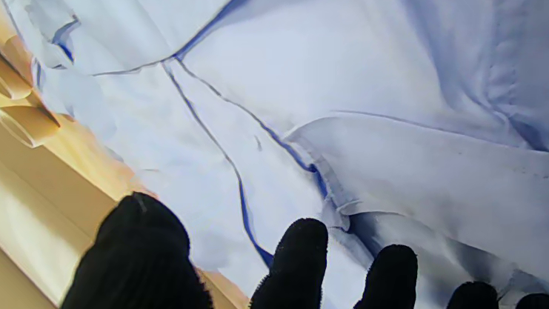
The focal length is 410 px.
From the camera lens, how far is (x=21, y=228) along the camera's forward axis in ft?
1.847

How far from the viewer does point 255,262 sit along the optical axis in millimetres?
330

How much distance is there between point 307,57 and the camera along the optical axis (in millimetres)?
164

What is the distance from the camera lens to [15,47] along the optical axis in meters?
0.756

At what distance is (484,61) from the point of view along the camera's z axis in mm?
114

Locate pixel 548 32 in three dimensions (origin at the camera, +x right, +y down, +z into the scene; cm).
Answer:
(7.1, -3.1, 10.0)

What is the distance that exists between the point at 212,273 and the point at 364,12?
37.8 cm

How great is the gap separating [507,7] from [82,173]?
2.261 ft

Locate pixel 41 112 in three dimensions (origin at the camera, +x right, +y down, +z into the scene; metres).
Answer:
(-0.411, -0.072, 0.779)

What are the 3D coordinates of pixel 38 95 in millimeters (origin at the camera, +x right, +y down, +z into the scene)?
(-429, -104, 804)

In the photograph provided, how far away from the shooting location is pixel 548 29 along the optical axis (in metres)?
0.100

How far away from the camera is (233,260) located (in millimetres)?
368

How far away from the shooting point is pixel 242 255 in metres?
0.345

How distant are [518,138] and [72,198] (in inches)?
25.32

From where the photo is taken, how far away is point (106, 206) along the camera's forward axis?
635mm
